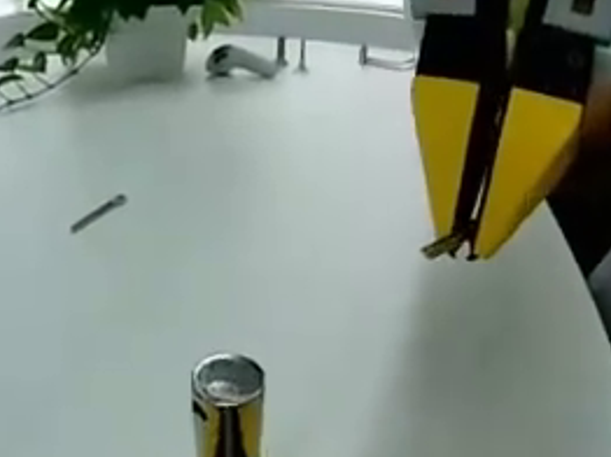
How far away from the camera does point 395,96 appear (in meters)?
0.757

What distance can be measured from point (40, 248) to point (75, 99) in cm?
47.5

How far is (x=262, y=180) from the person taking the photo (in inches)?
14.00

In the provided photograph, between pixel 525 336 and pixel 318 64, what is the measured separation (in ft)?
3.238

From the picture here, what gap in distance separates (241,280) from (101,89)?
0.595m

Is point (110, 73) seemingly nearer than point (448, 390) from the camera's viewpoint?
No

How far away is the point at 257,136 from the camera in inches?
18.34

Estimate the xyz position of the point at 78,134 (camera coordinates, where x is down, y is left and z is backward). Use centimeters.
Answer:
(-10.0, 22.6, -45.3)

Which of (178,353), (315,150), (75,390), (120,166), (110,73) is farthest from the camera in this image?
(110,73)

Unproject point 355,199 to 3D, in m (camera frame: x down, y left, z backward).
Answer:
(-0.020, -0.034, -0.334)

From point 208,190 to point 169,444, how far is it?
0.709 ft

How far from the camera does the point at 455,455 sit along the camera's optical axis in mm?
144

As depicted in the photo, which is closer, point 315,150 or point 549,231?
point 549,231

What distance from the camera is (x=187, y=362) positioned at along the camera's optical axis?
17.3 centimetres

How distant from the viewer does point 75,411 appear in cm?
14.3

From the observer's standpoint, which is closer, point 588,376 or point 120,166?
point 588,376

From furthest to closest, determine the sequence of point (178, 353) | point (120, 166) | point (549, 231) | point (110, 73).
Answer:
point (110, 73)
point (120, 166)
point (549, 231)
point (178, 353)

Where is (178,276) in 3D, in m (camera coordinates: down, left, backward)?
(0.023, 0.060, -0.227)

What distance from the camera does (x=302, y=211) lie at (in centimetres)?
31.0

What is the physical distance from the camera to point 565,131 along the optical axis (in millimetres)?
112

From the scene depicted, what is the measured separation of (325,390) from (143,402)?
64 millimetres

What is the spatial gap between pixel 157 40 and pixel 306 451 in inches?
27.76

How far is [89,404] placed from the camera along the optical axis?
148mm
